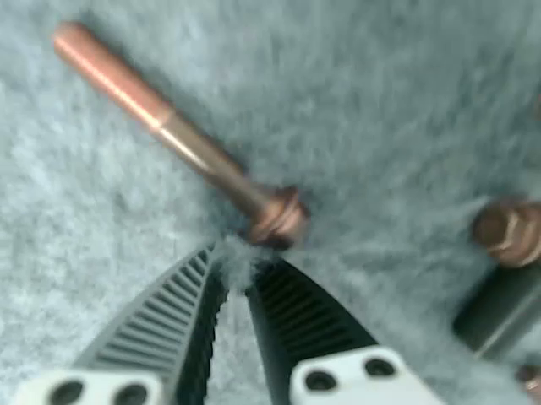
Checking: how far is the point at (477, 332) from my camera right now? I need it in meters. That's 0.132 m.
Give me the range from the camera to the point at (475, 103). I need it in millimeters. Roughly 108 mm from the viewpoint.
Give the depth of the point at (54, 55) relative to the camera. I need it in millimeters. It's about 102 mm away.
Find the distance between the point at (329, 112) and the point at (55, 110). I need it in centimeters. About 7.8 cm apart.
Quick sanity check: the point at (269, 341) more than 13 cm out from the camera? No.
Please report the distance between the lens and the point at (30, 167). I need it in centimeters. Roughly 11.5 cm from the viewpoint.
